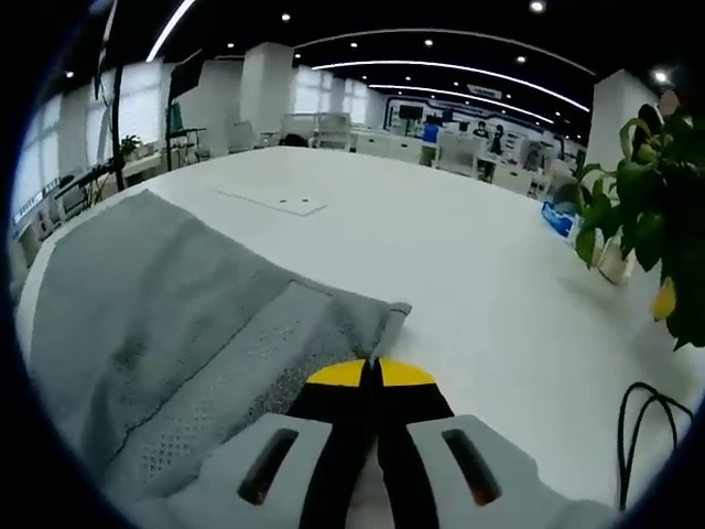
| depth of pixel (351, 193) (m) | 0.394 |
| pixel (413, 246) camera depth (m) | 0.255 |
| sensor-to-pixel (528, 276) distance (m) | 0.225 |
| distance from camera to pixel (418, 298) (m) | 0.182 |
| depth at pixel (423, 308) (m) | 0.173 |
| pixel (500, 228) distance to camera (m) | 0.337 |
